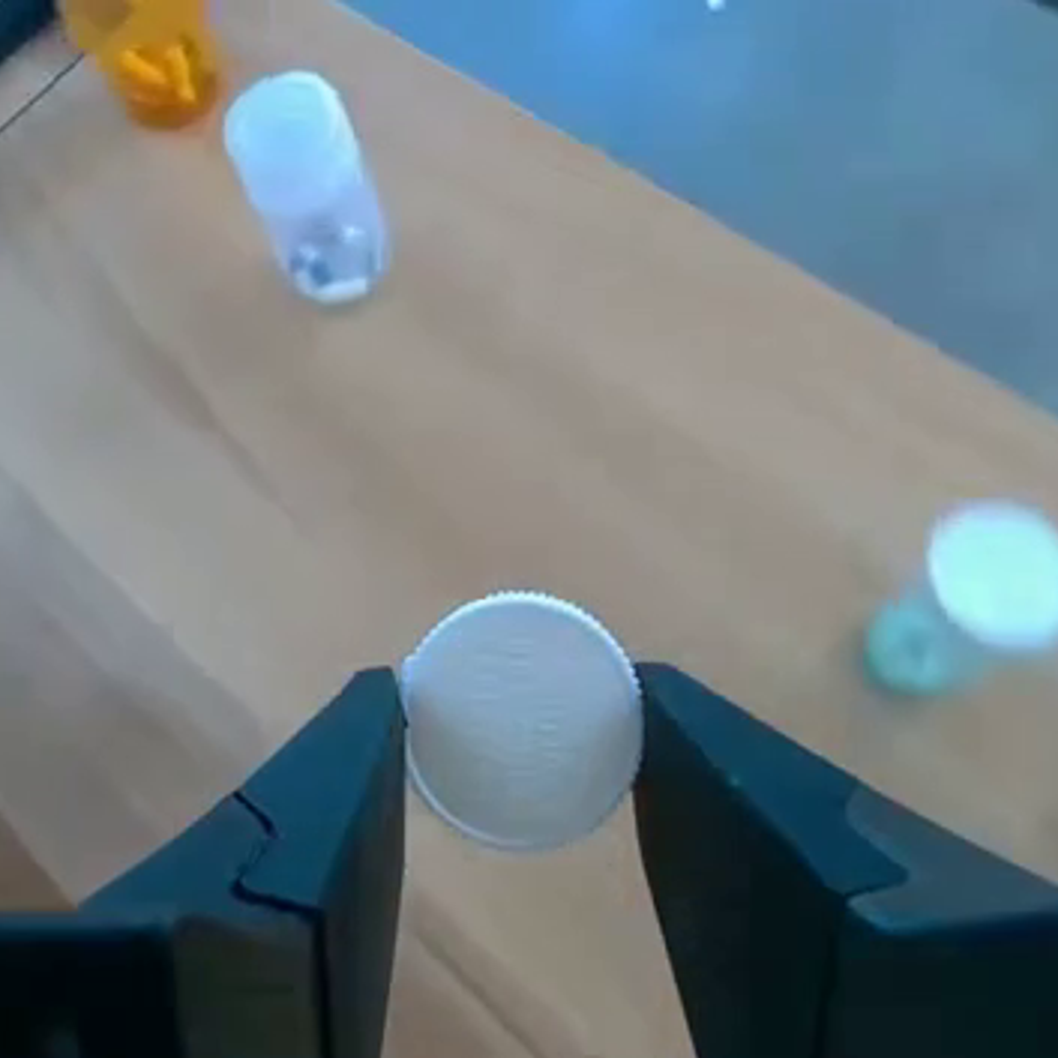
Tell me the distance from the viewpoint to the white ribbed cap at (289, 130).
(A) 5.7 inches
(B) 9.6 inches
-> B
how wide the white ribbed cap at (289, 130) is?
(A) 2.6 inches
(B) 1.2 inches
-> B
Give me the range from the camera to the bottle at (145, 55).
(A) 24.3 inches
(B) 5.8 inches
(C) 11.9 inches
-> C
